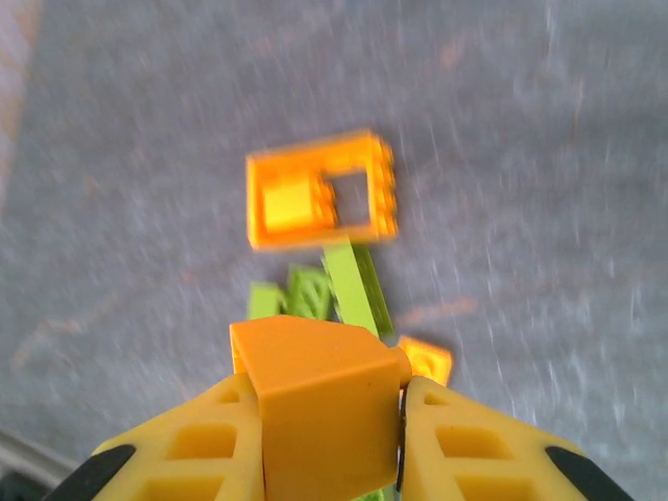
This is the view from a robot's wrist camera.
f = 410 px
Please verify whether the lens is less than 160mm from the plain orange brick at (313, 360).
yep

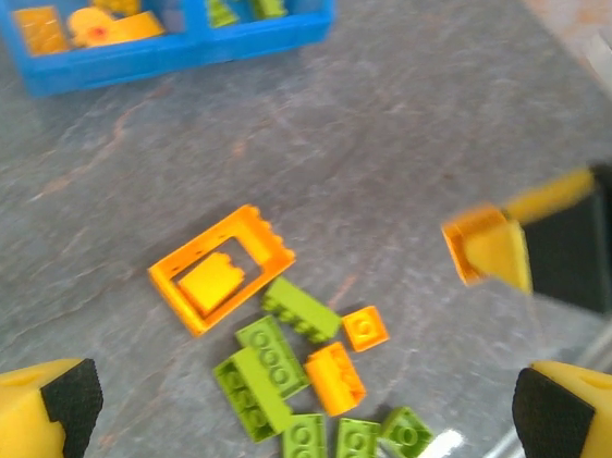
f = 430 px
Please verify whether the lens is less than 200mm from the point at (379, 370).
nope

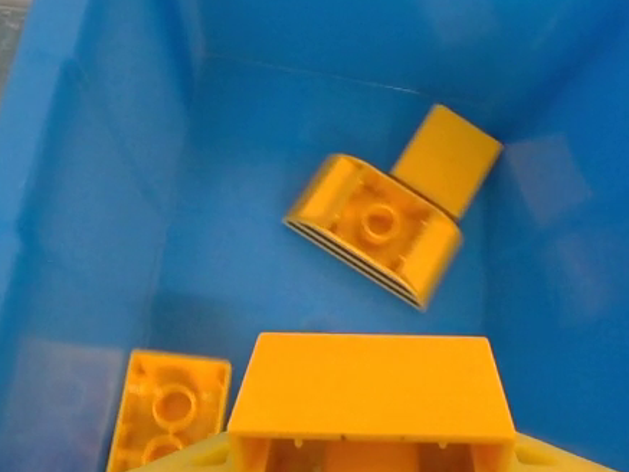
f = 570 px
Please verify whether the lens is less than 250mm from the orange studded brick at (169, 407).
yep

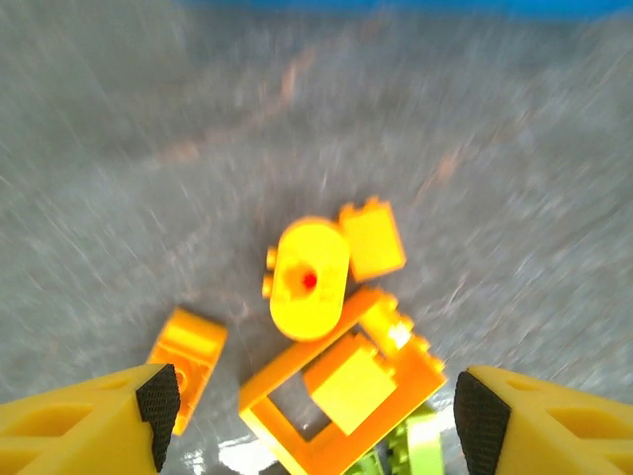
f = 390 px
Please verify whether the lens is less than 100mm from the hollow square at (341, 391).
nope

